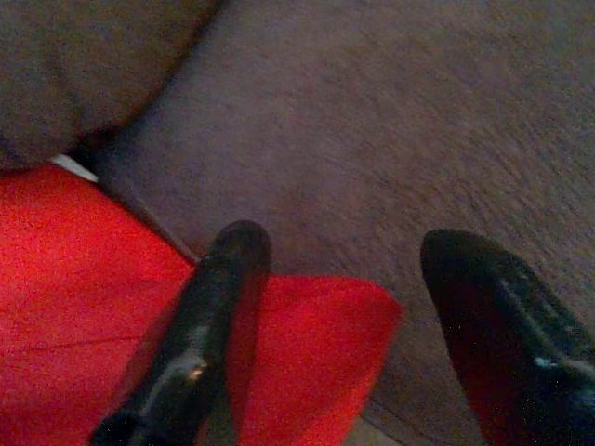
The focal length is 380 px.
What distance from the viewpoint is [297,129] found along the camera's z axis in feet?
0.470

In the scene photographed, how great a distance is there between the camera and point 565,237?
11.2 centimetres

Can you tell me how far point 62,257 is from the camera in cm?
14.0

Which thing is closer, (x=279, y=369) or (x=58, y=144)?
(x=279, y=369)

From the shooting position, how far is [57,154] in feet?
0.498

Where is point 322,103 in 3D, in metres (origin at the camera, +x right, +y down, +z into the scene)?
(0.009, -0.044, 0.144)

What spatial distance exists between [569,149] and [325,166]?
0.078 metres

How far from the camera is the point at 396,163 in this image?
0.427ft

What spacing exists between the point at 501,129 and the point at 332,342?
89 mm

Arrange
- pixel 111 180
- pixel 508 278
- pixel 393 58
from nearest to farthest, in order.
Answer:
pixel 508 278 → pixel 393 58 → pixel 111 180

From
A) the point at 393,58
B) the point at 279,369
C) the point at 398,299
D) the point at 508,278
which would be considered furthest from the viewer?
the point at 393,58

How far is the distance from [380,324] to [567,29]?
0.398ft

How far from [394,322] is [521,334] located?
0.059 m

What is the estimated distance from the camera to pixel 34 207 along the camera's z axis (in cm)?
15.7

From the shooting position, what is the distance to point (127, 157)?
6.75 inches

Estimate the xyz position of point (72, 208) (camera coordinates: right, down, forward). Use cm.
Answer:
(-9.8, -0.4, 16.2)

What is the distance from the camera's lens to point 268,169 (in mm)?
143

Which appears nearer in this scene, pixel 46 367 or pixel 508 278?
pixel 508 278

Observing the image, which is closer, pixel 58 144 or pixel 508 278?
pixel 508 278

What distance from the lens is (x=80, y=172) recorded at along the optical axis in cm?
18.7

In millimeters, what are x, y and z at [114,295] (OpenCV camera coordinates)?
(-62, 26, 126)

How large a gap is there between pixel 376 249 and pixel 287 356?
0.045 metres

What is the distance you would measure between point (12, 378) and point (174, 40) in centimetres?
12.9
